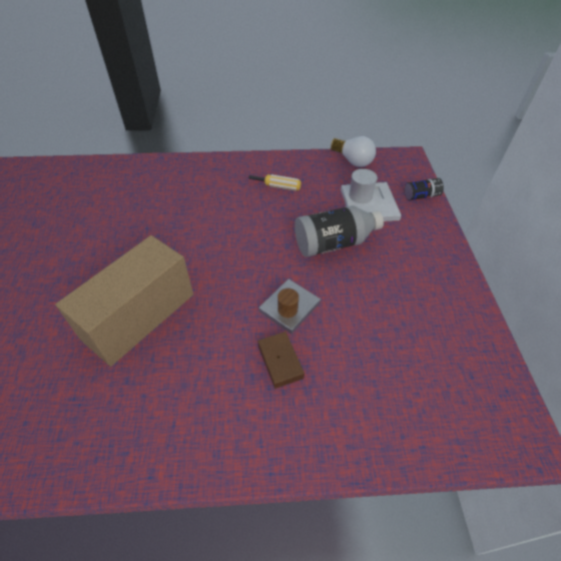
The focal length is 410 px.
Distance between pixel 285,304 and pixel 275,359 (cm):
7.5
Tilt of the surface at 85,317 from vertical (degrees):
90
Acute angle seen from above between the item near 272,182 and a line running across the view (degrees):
14
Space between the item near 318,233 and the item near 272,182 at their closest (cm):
11.1
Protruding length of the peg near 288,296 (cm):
3.0
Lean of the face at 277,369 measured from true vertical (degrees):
90
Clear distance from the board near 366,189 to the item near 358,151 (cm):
5.0
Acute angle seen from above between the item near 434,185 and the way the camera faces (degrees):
76
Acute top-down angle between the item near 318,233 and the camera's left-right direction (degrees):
18
